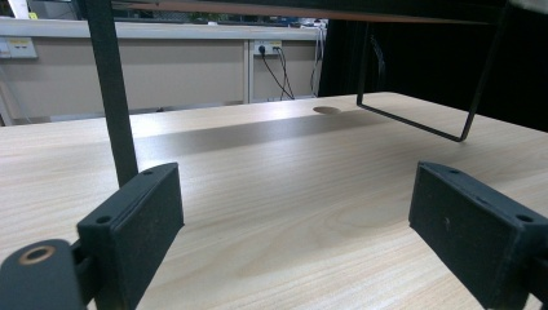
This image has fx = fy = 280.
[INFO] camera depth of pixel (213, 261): 201 millimeters
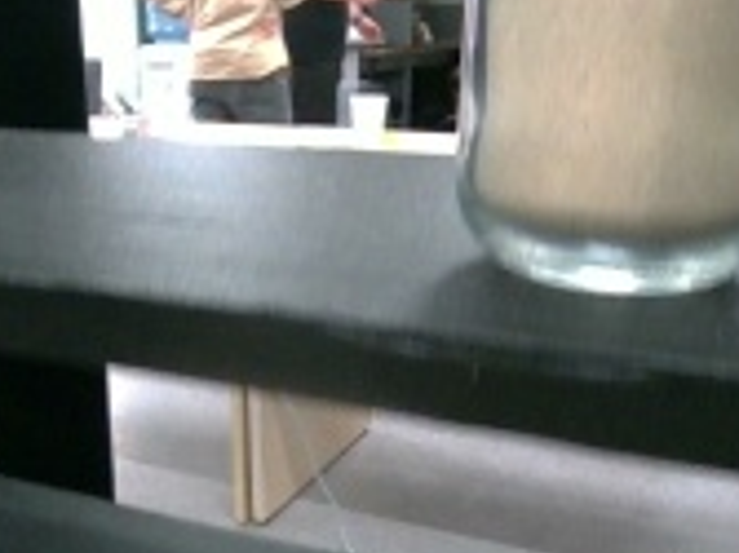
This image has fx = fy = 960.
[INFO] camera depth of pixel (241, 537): 365 millimeters
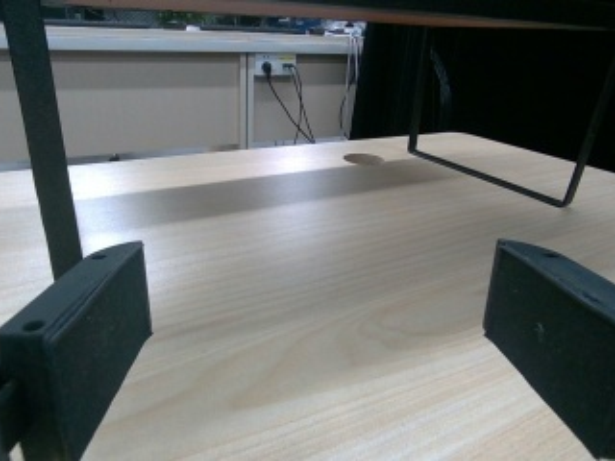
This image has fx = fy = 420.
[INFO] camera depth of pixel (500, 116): 1115 millimeters
